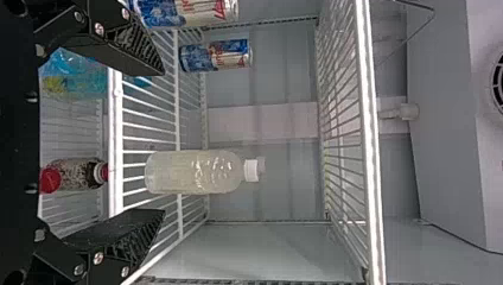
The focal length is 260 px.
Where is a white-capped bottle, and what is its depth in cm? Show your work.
Location: (192, 172)
Endpoints: (145, 174), (263, 170)
Size in pixels = √((263 - 145)² + (174 - 170)²) = 118 px
Actual size ≈ 15.7 cm
Distance from the camera = focal length × actual size / size in pixels = 260 × 15.7 / 118 = 34.6 cm
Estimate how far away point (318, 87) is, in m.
0.60
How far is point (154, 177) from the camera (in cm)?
33.5
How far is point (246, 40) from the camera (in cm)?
46.6
